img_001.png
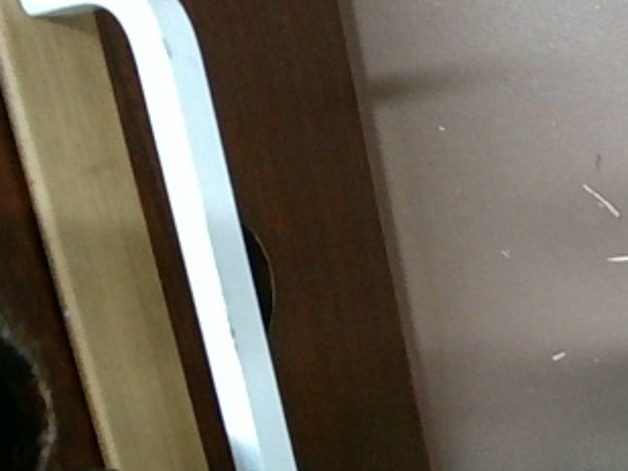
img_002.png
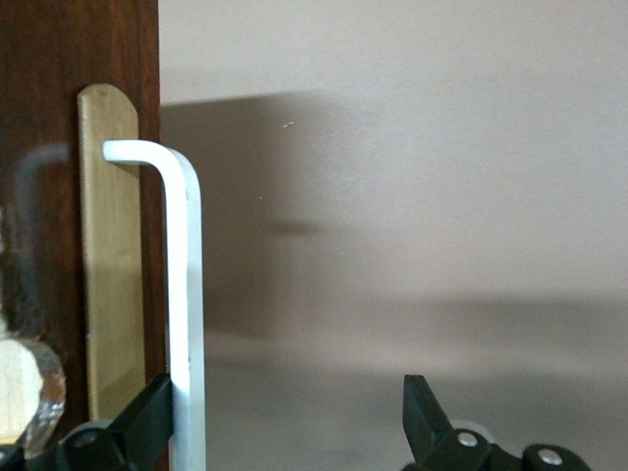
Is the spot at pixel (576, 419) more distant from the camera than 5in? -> yes
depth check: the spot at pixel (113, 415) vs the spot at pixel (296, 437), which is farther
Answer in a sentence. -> The spot at pixel (296, 437) is farther.
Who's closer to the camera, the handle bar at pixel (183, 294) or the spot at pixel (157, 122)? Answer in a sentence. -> It looks like the handle bar at pixel (183, 294) is nearer.
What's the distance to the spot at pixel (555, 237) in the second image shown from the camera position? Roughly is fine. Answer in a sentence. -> It's 9in away.
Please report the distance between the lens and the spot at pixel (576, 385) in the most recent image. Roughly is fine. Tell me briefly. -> 9in from the camera.
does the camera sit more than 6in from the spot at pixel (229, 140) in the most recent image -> yes
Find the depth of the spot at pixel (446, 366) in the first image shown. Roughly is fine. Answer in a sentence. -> It's 13in away.
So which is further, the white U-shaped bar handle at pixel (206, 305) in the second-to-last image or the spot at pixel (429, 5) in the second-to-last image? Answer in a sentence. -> It would be the spot at pixel (429, 5) in the second-to-last image.
